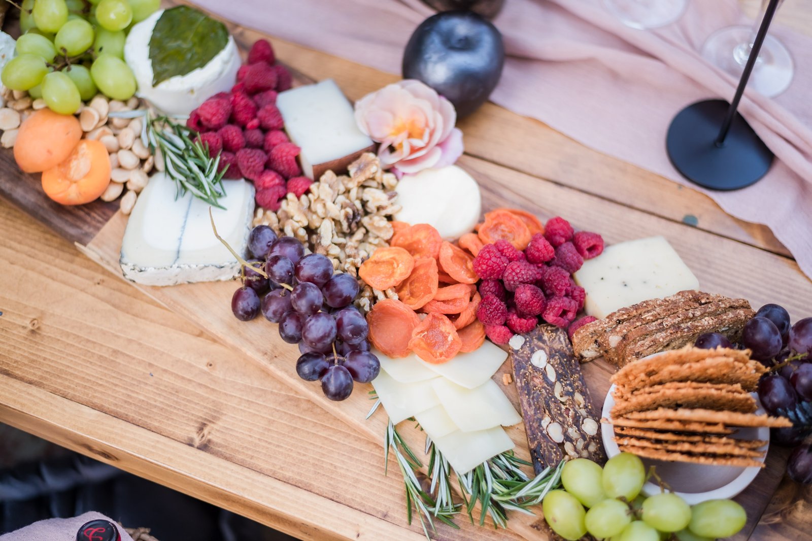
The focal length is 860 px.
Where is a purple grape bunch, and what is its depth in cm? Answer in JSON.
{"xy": [308, 311], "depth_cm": 55.3}
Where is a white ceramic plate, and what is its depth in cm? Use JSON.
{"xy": [692, 473], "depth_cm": 52.8}
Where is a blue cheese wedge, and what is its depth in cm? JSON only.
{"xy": [184, 235], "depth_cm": 60.4}
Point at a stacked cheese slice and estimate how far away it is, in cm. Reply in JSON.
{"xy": [451, 403], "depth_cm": 56.5}
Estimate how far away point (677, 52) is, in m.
0.689
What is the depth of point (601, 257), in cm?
61.2
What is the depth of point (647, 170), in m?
0.681
